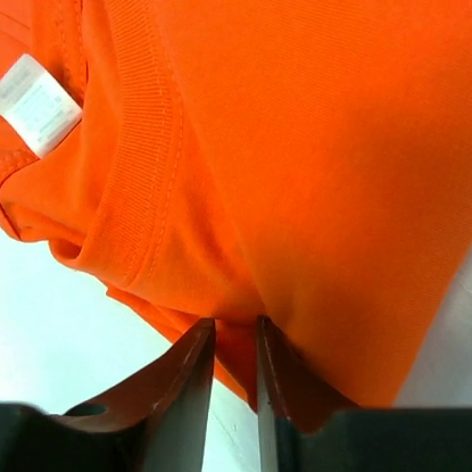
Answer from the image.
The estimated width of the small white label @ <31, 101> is 3.4 cm.
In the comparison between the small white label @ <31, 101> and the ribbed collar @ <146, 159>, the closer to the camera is the ribbed collar.
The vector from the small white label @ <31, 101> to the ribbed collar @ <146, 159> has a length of 7.1 cm.
